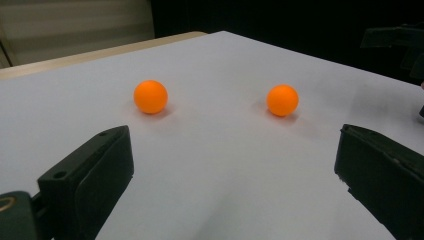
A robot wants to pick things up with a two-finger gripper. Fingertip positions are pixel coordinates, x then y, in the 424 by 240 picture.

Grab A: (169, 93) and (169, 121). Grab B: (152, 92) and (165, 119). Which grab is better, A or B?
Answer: B

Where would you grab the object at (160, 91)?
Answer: [[120, 103], [180, 110]]

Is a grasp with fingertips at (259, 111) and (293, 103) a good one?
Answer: Yes

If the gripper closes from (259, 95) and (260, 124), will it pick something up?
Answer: No

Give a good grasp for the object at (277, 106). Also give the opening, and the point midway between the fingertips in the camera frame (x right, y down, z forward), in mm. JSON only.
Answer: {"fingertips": [[258, 111], [300, 108]], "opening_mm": 61, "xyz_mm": [89, -13, 283]}

